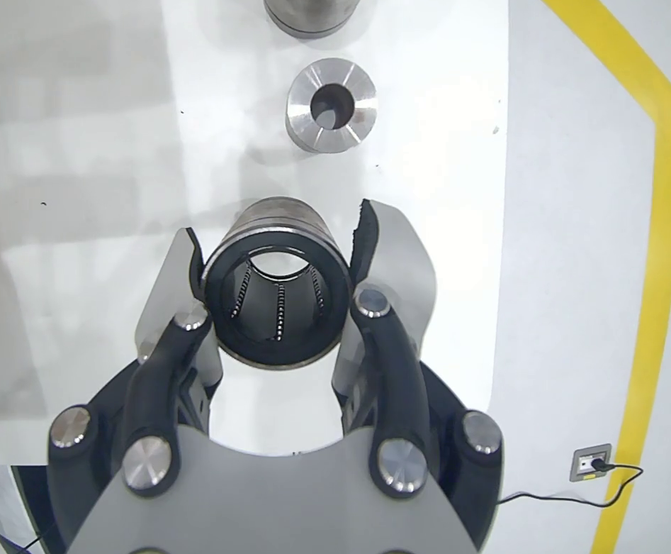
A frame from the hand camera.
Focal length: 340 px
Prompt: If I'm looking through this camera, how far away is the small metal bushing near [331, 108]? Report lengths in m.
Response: 0.136 metres

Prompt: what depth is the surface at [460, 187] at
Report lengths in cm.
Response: 20.2 centimetres

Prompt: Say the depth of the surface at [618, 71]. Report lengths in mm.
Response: 764 millimetres

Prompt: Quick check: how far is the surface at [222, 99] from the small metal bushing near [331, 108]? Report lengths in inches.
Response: 2.9 inches

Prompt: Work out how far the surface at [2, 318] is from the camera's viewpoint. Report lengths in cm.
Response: 19.2 centimetres

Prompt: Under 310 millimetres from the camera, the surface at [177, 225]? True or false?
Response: True

